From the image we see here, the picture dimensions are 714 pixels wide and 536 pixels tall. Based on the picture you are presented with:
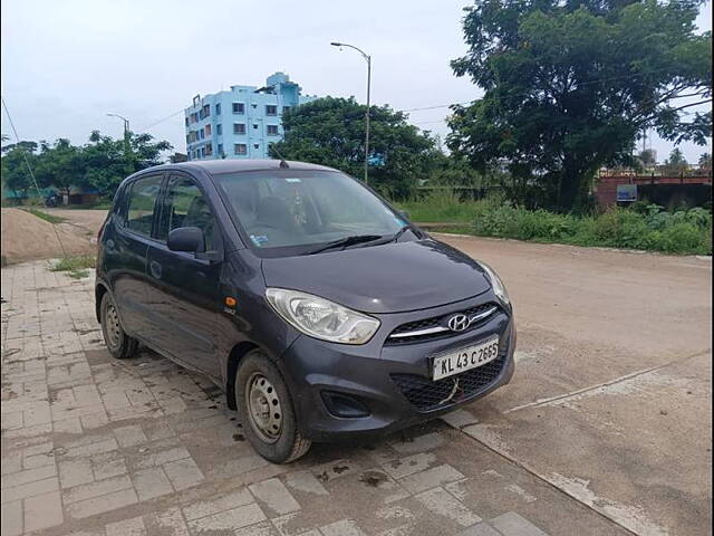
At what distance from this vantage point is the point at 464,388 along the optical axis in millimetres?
3035

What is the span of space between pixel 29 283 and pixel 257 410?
290 inches

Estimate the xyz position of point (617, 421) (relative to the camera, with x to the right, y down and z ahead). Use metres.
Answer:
(1.64, 0.96, 3.54)

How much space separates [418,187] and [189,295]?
28436mm

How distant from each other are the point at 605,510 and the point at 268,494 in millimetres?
1616

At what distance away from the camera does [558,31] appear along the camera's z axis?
1400cm

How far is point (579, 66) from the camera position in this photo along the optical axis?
12.9m

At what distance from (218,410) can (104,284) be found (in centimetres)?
195

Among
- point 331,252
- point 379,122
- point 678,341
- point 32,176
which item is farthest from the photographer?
point 379,122

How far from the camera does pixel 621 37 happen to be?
11484mm

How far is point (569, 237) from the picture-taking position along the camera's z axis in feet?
46.5

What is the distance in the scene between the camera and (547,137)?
17438 mm

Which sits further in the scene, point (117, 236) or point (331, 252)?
point (117, 236)

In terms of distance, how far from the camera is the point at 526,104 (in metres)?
17.1

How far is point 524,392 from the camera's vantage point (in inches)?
160

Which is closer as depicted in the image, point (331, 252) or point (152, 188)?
point (331, 252)

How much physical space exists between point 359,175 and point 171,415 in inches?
1168

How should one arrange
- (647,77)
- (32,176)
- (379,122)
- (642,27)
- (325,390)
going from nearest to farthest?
1. (32,176)
2. (325,390)
3. (647,77)
4. (642,27)
5. (379,122)

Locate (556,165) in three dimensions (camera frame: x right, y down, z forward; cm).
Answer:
(653, -335, 1848)

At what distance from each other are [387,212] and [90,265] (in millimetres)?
8845

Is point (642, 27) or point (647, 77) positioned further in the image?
point (642, 27)

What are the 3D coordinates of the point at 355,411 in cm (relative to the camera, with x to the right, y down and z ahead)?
(-1, 71, 278)

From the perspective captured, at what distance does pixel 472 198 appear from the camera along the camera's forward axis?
21.0m
